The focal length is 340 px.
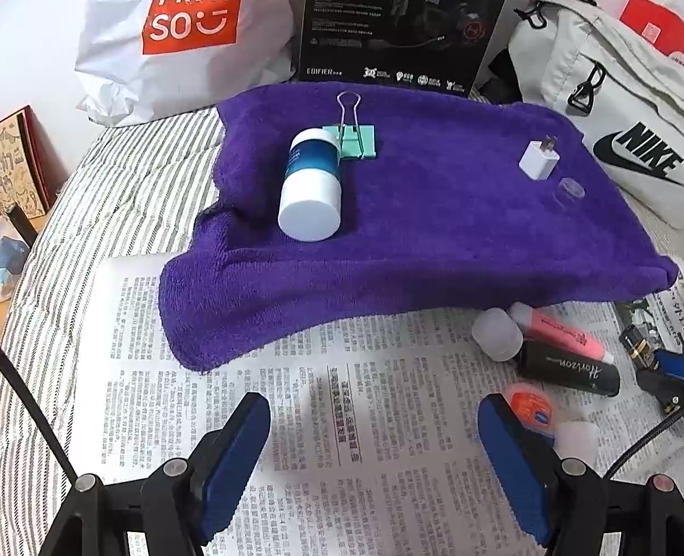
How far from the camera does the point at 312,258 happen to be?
0.653ft

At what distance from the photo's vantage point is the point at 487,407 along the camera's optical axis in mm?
99

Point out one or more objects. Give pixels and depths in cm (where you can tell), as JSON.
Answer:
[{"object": "purple towel", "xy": [435, 233], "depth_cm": 22.1}, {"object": "red paper bag", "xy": [680, 45]}, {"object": "Miniso bag", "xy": [185, 23]}, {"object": "white-and-blue bottle", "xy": [310, 183], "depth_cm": 18.8}, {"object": "black Edifier box", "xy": [408, 6]}, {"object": "green binder clip", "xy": [355, 137], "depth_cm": 25.3}]

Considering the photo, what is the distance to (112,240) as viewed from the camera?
20.7cm

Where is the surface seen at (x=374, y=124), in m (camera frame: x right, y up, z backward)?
(0.027, 0.141, -0.289)

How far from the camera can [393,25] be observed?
0.293 m

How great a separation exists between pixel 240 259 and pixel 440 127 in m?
0.241

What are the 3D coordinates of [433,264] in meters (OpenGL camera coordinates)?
(0.045, 0.007, -0.166)

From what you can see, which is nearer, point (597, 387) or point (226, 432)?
point (226, 432)

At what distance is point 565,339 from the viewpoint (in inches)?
6.86

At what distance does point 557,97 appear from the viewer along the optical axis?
0.960ft

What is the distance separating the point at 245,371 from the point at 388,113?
25.1 cm

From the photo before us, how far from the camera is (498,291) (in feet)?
0.580

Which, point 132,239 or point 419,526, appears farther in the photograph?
point 132,239

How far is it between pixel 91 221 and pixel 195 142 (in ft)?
0.377

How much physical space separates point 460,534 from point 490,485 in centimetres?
3.0

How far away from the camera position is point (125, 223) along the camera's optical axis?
0.710 feet

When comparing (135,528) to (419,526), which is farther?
(419,526)
